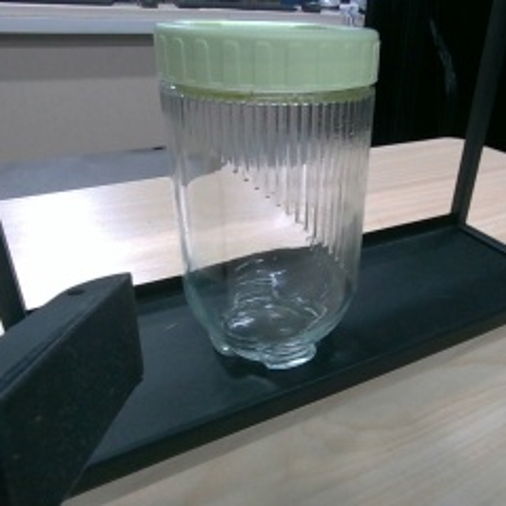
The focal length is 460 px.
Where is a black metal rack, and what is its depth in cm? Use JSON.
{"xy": [448, 283], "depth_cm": 28.1}
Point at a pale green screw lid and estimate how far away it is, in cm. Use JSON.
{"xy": [249, 57], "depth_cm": 13.3}
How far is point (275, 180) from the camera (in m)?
0.153
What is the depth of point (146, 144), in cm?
154.4
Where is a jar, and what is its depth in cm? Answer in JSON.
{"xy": [268, 93], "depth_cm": 13.8}
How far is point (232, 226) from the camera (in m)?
0.161
